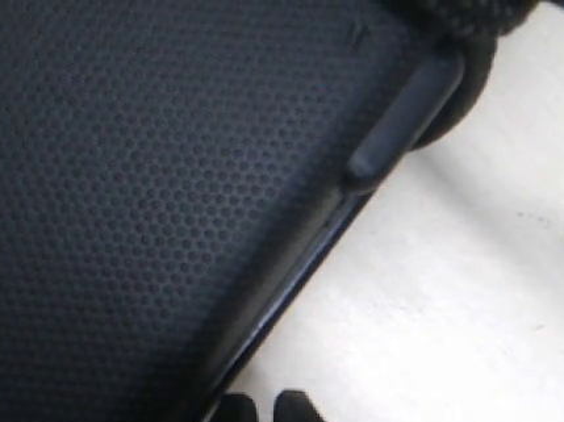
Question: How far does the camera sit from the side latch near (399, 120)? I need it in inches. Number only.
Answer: 4.1

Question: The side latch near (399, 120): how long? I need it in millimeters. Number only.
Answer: 29

